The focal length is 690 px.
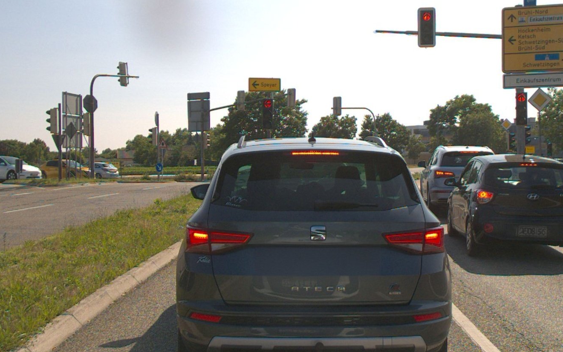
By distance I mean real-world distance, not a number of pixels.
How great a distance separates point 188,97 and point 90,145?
1752cm

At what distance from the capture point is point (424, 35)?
2486cm

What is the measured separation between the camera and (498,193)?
394 inches

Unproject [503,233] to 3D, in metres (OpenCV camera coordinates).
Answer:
(3.22, 0.80, 9.95)

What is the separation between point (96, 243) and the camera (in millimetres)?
10236

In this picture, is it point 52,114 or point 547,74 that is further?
point 52,114

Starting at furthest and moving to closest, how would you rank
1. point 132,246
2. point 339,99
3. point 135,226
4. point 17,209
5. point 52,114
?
1. point 339,99
2. point 52,114
3. point 17,209
4. point 135,226
5. point 132,246

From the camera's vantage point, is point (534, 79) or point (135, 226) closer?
point (135, 226)

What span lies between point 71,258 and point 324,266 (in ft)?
18.7

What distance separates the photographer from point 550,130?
67020 millimetres

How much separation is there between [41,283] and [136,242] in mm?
3246

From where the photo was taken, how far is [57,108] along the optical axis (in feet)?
107

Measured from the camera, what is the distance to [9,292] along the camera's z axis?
257 inches

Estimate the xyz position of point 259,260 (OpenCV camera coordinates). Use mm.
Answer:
(-129, 461, 3981)

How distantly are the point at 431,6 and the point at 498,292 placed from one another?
18783 millimetres

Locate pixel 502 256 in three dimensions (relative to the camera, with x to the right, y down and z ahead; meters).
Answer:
(3.24, 1.13, 10.07)

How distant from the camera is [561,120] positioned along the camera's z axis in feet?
212

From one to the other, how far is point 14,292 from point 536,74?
21567 mm

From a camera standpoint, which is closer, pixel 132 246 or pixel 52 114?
pixel 132 246

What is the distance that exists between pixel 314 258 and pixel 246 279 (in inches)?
16.6

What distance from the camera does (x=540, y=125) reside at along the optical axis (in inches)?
2691

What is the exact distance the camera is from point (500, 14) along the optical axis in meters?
24.4

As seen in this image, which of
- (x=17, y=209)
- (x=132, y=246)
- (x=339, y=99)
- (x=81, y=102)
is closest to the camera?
(x=132, y=246)
